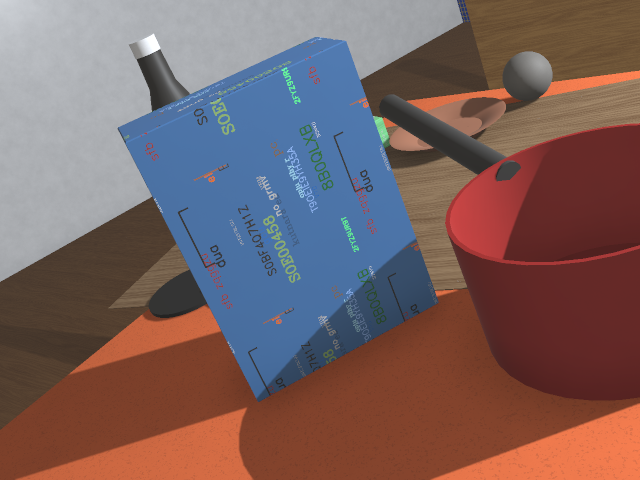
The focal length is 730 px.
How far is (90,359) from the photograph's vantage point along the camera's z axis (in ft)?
2.294

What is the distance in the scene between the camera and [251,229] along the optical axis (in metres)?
0.494

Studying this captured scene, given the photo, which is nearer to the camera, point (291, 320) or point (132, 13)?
point (291, 320)

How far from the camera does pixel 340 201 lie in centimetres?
51.0

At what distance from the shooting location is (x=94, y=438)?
57.6 centimetres

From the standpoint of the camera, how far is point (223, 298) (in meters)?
0.502

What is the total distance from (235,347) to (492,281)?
0.637ft

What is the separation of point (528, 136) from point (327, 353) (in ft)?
1.232

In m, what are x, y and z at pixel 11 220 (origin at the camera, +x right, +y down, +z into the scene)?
(-1.514, -0.096, 3.596)

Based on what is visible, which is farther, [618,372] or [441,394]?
[441,394]

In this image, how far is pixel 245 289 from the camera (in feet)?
1.657

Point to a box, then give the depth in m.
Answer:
[285,211], 0.498 m

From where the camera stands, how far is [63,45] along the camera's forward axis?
3575 mm

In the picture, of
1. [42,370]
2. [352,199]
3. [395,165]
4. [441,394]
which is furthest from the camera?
[42,370]

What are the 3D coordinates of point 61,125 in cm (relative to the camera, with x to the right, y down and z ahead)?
(-128.3, -56.8, 363.8)

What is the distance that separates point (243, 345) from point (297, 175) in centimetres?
12.6

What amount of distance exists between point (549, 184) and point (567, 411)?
0.577 ft

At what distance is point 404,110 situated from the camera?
24.34 inches
